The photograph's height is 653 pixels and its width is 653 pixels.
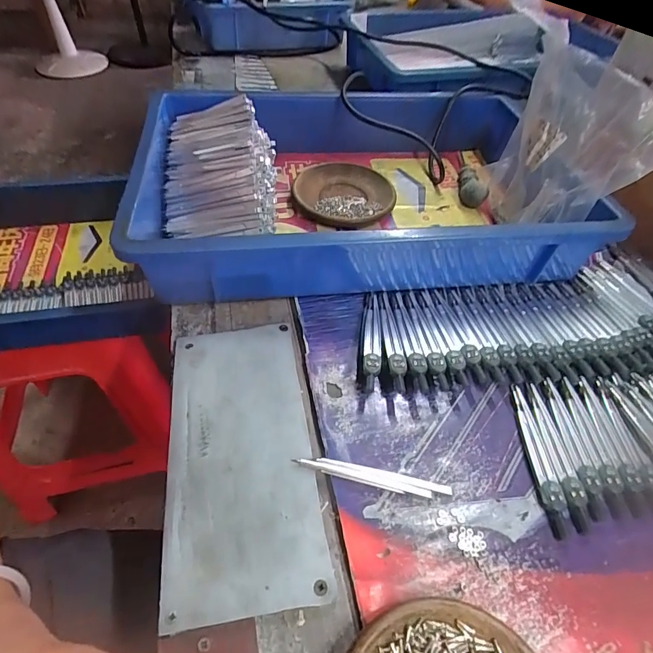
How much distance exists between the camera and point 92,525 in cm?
77.4

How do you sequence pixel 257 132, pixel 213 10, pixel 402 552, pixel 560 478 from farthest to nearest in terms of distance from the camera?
pixel 213 10 > pixel 257 132 > pixel 560 478 > pixel 402 552

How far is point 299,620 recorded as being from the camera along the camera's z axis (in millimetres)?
230

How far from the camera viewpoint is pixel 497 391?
33.4 centimetres

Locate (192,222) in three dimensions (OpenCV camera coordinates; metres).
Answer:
(-0.127, -0.098, 0.390)

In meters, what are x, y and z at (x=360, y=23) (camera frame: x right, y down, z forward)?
(0.062, -0.553, 0.757)

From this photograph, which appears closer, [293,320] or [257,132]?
[293,320]

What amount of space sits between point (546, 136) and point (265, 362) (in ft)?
1.121

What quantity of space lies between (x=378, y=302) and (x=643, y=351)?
8.86 inches

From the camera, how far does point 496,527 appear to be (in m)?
0.267

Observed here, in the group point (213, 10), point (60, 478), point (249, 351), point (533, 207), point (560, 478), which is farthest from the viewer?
point (60, 478)

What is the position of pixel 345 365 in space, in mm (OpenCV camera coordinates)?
(15, 32, 340)

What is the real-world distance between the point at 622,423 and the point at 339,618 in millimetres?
252

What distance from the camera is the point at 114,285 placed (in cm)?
58.2

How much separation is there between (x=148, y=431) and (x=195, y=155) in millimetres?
496

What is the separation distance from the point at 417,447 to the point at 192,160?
1.107 feet

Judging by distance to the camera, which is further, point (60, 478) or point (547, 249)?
point (60, 478)

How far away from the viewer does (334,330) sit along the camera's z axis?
1.187ft

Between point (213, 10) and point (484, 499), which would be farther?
point (213, 10)

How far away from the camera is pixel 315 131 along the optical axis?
1.727ft

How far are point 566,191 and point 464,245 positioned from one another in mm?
115

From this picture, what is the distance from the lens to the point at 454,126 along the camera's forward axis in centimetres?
53.6

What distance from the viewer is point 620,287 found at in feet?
1.336
